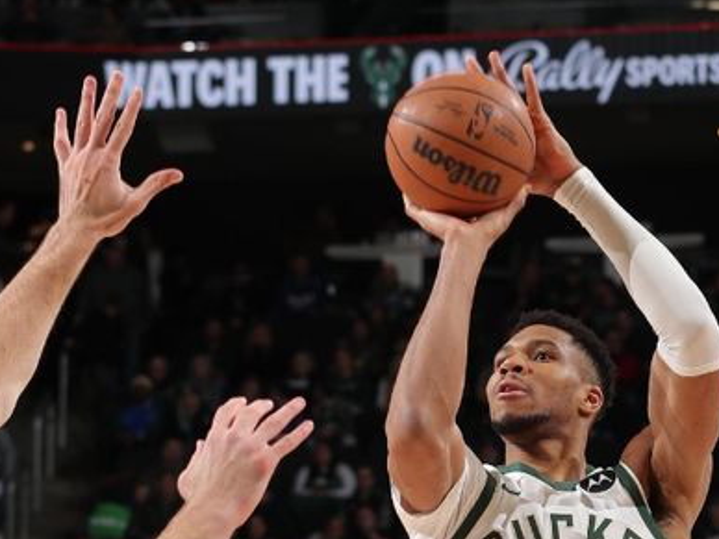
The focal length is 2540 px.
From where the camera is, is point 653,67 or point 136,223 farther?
point 136,223

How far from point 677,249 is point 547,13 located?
3.91m

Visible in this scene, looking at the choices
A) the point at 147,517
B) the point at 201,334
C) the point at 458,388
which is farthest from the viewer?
the point at 201,334

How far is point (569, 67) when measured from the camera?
23015 mm

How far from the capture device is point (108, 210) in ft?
18.8

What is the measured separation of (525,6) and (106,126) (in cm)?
1763

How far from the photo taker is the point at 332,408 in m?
22.7

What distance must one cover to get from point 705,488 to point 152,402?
17.1m

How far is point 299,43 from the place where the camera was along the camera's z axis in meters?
23.8

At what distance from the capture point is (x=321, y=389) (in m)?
23.1

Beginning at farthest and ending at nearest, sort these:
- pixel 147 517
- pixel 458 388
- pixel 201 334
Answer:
pixel 201 334
pixel 147 517
pixel 458 388

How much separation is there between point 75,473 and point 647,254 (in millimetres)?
18485

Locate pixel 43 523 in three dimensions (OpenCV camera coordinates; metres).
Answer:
(-2.96, 2.38, 23.82)

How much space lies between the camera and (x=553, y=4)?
76.1 ft

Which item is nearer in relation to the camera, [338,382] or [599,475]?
[599,475]

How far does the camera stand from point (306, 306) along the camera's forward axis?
24968mm

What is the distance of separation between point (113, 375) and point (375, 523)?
4.58 m

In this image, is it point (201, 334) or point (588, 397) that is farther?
point (201, 334)

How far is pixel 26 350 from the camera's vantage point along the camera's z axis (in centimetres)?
564

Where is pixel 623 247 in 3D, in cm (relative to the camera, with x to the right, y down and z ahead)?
(69, -6, 662)

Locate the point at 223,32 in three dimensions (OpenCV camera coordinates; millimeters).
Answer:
(-1282, -2234, 24076)

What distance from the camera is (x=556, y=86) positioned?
2311 cm

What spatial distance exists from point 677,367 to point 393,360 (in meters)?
16.4
